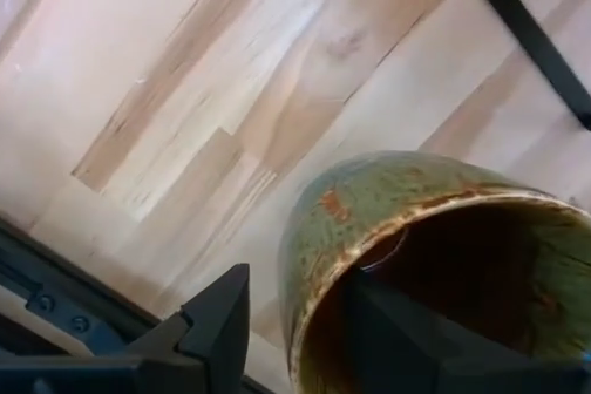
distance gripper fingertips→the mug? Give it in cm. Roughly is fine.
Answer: 4 centimetres
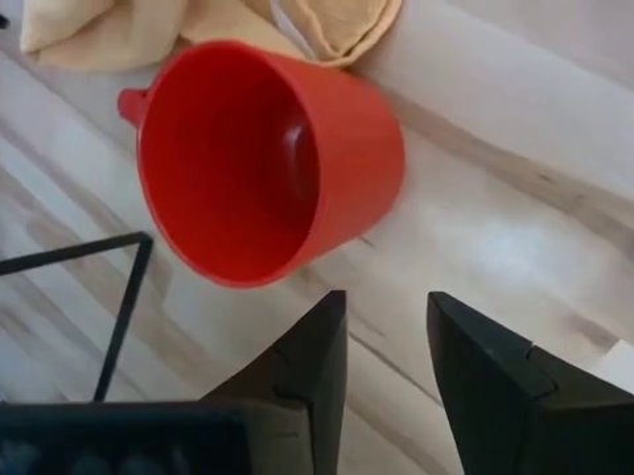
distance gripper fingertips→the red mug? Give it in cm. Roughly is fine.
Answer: 14 centimetres
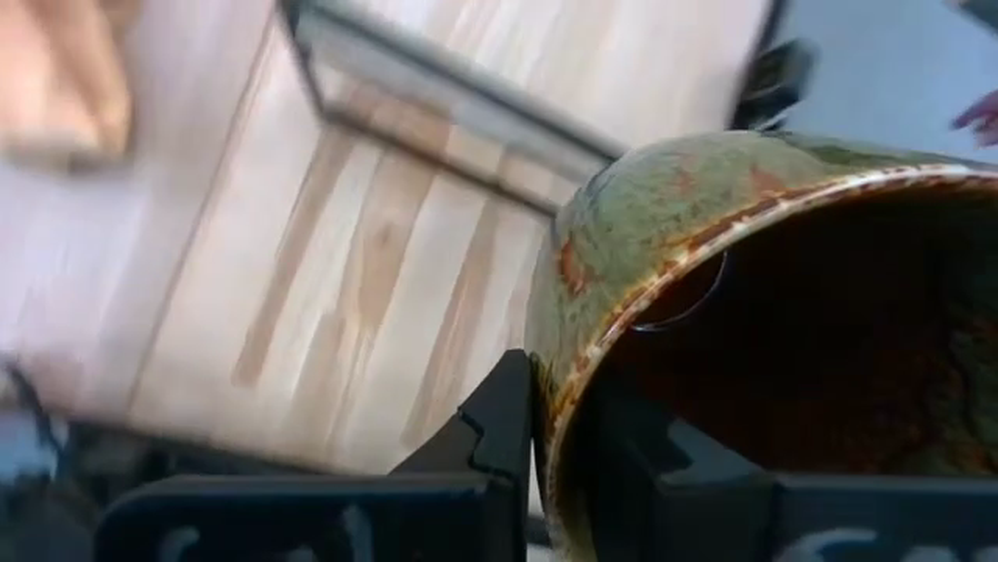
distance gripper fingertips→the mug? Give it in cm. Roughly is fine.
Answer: 9 centimetres
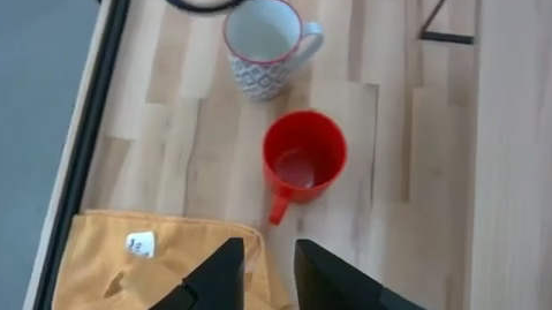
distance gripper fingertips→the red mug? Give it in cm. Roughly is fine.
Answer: 36 centimetres
